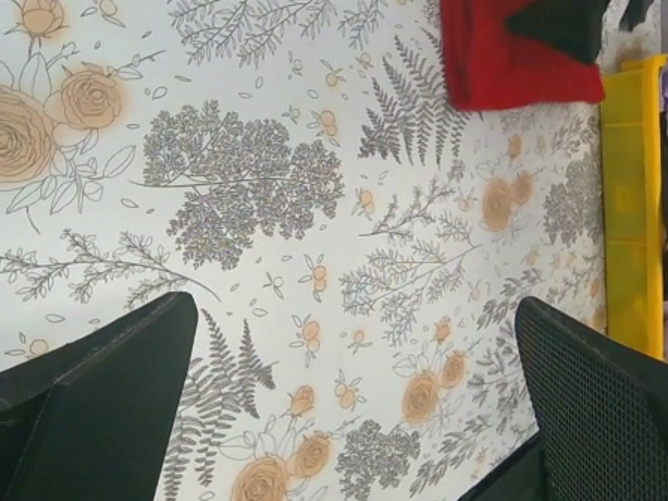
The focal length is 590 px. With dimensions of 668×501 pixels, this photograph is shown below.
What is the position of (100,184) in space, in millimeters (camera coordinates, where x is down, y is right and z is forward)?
(-31, -109, 278)

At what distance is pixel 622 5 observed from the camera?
61.2cm

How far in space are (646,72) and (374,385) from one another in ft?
1.30

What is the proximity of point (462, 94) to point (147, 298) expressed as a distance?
0.28m

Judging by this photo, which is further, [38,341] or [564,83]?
[564,83]

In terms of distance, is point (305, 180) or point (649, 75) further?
point (649, 75)

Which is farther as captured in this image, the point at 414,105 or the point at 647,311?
the point at 647,311

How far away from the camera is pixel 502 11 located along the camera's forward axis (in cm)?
45.6

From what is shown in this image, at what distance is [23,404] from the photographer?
3.15 inches

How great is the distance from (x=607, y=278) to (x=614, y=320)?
48 millimetres

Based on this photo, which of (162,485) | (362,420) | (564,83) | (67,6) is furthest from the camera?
(564,83)

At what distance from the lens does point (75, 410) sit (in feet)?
0.30

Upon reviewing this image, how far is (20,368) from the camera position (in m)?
0.10

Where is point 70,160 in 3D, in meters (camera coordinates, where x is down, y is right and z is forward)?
(-0.041, -0.119, 0.268)

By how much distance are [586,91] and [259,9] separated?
1.127 feet

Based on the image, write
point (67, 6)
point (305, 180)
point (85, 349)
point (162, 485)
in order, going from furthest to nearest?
1. point (305, 180)
2. point (162, 485)
3. point (67, 6)
4. point (85, 349)

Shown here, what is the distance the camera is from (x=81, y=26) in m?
0.27

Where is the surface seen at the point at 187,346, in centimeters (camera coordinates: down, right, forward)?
(2.4, -3.6, 14.8)

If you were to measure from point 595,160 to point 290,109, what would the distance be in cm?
39.4

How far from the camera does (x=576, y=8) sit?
1.305 ft

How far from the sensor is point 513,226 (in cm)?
50.8

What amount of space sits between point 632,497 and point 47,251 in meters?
0.25

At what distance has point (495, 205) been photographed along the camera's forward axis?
488mm
